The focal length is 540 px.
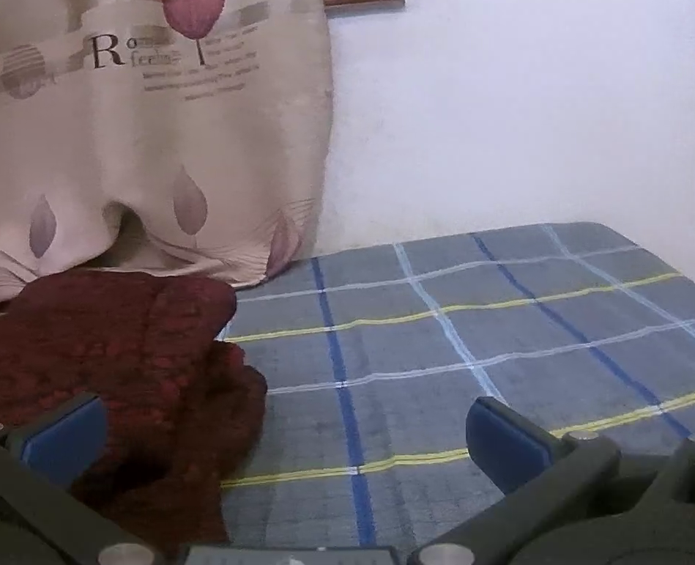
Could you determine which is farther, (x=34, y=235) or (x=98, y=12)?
(x=34, y=235)

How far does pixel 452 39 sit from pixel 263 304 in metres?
0.40

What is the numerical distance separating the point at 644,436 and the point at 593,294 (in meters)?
0.24

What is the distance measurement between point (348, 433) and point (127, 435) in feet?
0.57

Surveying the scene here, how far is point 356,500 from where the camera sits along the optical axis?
286 mm

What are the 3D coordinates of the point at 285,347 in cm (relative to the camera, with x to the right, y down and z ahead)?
(-5.4, 5.7, 47.5)

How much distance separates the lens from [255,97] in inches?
24.83

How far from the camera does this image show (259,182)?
66.9 cm

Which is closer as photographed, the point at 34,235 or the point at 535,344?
the point at 535,344

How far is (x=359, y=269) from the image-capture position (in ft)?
2.11

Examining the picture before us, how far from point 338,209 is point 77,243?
348 mm

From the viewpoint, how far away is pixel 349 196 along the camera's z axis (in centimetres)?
69.2

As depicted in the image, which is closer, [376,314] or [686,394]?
[686,394]

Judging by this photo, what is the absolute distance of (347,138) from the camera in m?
0.67

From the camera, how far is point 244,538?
0.26 m

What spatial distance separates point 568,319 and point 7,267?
68.8 cm

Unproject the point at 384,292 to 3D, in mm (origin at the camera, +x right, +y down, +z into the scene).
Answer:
(39, 10, 575)

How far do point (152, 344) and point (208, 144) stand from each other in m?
0.45

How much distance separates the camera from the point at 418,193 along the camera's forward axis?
693 mm

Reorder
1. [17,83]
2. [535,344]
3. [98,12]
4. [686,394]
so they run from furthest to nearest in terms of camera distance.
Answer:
[17,83]
[98,12]
[535,344]
[686,394]

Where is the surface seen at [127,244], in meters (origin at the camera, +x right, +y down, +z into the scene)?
(-0.287, -0.050, 0.674)

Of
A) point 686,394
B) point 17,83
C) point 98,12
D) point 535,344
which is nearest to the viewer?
point 686,394

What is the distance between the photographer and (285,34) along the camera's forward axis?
0.60m
